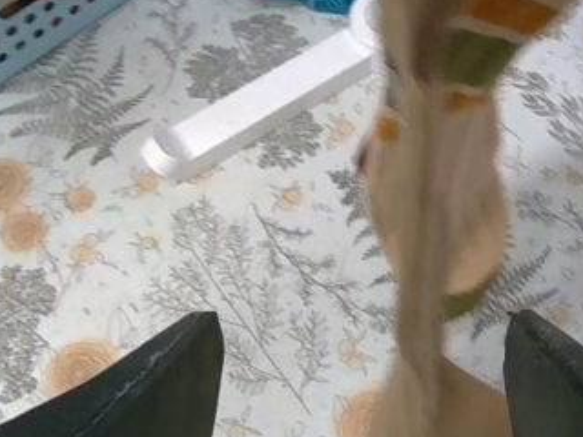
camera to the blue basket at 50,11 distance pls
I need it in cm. 54.8 centimeters
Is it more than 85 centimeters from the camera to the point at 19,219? No
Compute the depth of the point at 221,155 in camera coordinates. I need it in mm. 515 millimeters
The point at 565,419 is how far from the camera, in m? 0.100 meters
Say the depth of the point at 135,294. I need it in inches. 19.0 inches
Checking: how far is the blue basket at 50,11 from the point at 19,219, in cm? 14.4 centimeters
